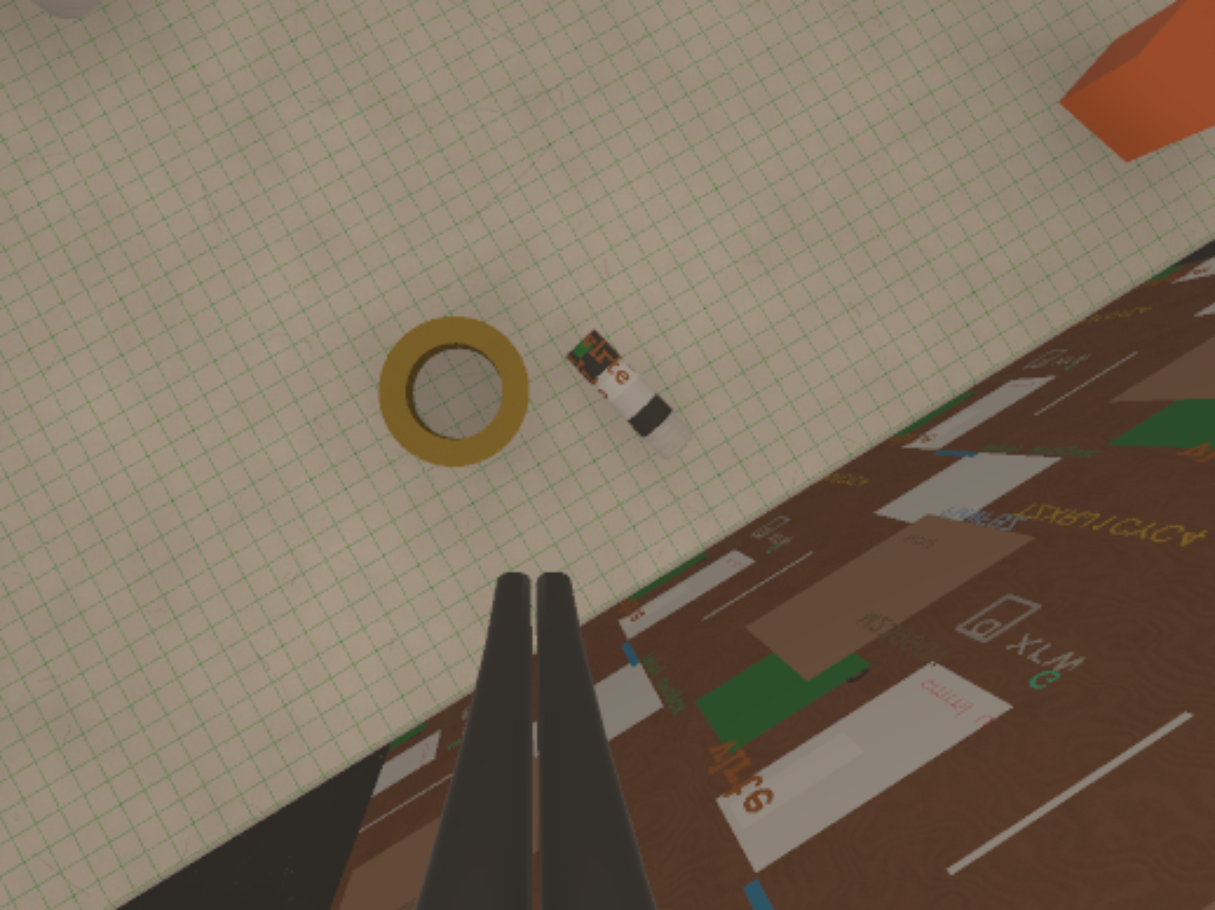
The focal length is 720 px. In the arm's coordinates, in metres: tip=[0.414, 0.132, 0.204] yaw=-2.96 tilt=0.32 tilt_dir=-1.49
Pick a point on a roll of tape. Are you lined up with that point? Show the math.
Roll of tape: at (402, 390)
Spot straight below the gripper: (520, 506)
Gap right in the picture ≈ -0.039 m
Gap up in the picture ≈ 0.040 m
Picture right, in the arm's axes = (cos(yaw), sin(yaw)) = (cos(-2.96), sin(-2.96)) = (-0.984, -0.181)
Picture up, in the arm's axes = (-sin(yaw), cos(yaw)) = (0.181, -0.984)
Move = gap right × picture right + gap up × picture up = -0.039 × (-0.984, -0.181) + 0.040 × (0.181, -0.984) = (0.046, -0.032) m
Goal = tip + move = (0.414, 0.132) + (0.046, -0.032) = (0.460, 0.100) m
Distance to move = √(0.046² + (-0.032)²) = 0.056 m
Lined up (within 0.02 m)? 0.056 ≥ 0.02, so no
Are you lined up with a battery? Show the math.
Battery: at (629, 395)
Spot straight below the gripper: (520, 506)
Gap right in the picture ≈ 0.036 m
Gap up in the picture ≈ 0.038 m
Picture right, in the arm's axes = (cos(yaw), sin(yaw)) = (cos(-2.96), sin(-2.96)) = (-0.984, -0.181)
Picture up, in the arm's axes = (-sin(yaw), cos(yaw)) = (0.181, -0.984)
Move = gap right × picture right + gap up × picture up = 0.036 × (-0.984, -0.181) + 0.038 × (0.181, -0.984) = (-0.029, -0.044) m
Goal = tip + move = (0.414, 0.132) + (-0.029, -0.044) = (0.385, 0.088) m
Distance to move = √((-0.029)² + (-0.044)²) = 0.053 m
Lined up (within 0.02 m)? 0.053 ≥ 0.02, so no
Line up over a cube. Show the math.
Cube: at (1169, 76)
Spot straight below the gripper: (520, 506)
Gap right in the picture ≈ 0.214 m
Gap up in the picture ≈ 0.142 m
Picture right, in the arm's axes = (cos(yaw), sin(yaw)) = (cos(-2.96), sin(-2.96)) = (-0.984, -0.181)
Picture up, in the arm's axes = (-sin(yaw), cos(yaw)) = (0.181, -0.984)
Move = gap right × picture right + gap up × picture up = 0.214 × (-0.984, -0.181) + 0.142 × (0.181, -0.984) = (-0.185, -0.178) m
Goal = tip + move = (0.414, 0.132) + (-0.185, -0.178) = (0.229, -0.046) m
Distance to move = √((-0.185)² + (-0.178)²) = 0.257 m
Already lined up (within 0.02 m)? 0.257 ≥ 0.02, so no
